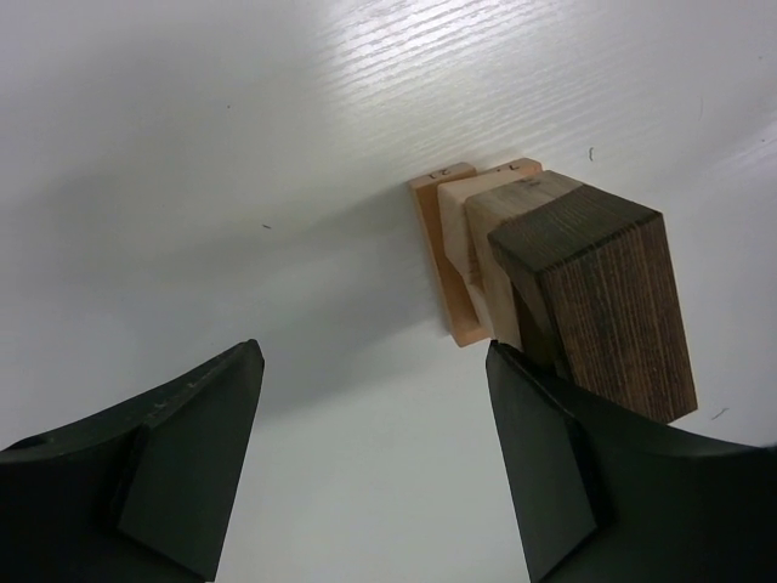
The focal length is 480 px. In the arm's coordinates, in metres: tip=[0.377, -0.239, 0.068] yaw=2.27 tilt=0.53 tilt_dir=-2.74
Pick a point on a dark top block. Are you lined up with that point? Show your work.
Dark top block: pixel (595, 304)
Spot straight below the gripper: (353, 287)
Offset right in the image ≈ 0.043 m
Offset up in the image ≈ 0.031 m (measured in the arm's xy plane; from this camera angle, the point appears below the landing spot)
Image right, in the arm's axes = (cos(yaw), sin(yaw)) = (cos(2.27), sin(2.27)) = (-0.644, 0.765)
Image up, in the arm's axes = (-sin(yaw), cos(yaw)) = (-0.765, -0.644)
Move = offset right × image right + offset up × image up = 0.043 × (-0.644, 0.765) + 0.031 × (-0.765, -0.644) = (-0.051, 0.013) m
Target = tip + move = (0.377, -0.239) + (-0.051, 0.013) = (0.326, -0.226) m
Length of the move = √((-0.051)² + 0.013²) = 0.053 m
Lined up (within 0.02 m)? 0.053 ≥ 0.02, so no
